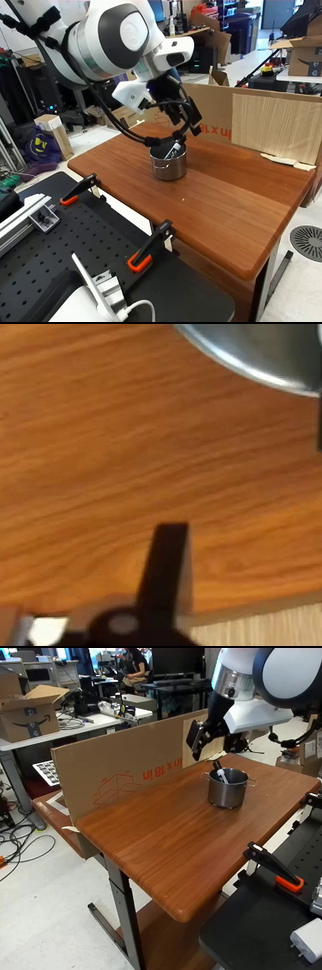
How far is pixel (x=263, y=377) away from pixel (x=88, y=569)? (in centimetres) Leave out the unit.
17.4
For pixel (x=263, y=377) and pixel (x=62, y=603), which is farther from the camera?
pixel (x=62, y=603)
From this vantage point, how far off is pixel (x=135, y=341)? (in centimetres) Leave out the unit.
23.5
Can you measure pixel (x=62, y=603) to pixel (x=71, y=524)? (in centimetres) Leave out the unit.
5.6
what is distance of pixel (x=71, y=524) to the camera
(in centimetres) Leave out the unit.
30.2
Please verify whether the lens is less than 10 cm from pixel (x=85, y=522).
No
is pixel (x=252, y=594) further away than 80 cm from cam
No
